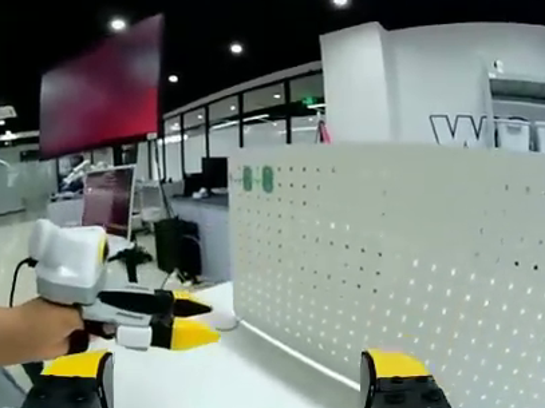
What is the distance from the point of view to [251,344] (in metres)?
0.503

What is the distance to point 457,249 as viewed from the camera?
27.0 cm

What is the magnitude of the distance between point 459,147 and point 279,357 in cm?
44.2

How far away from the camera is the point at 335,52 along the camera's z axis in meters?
2.633

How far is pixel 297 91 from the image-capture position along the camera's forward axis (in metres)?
3.961

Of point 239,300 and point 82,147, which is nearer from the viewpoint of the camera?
point 239,300

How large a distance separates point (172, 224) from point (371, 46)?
2.657 metres

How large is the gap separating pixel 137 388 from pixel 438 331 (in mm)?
453

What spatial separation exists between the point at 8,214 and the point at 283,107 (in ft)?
19.198

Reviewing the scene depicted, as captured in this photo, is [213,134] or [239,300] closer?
[239,300]

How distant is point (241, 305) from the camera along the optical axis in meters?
0.574

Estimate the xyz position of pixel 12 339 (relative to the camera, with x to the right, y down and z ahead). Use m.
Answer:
(-0.239, 0.124, 0.156)

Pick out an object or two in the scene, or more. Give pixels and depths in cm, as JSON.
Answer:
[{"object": "red screen", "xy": [105, 87], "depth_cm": 65.6}]

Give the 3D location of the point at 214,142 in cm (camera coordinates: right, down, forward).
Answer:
(-105.4, -116.2, 513.3)

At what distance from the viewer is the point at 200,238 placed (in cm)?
263.8

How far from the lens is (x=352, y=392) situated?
363mm

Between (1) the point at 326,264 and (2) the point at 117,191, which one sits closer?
(1) the point at 326,264

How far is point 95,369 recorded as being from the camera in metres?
0.074
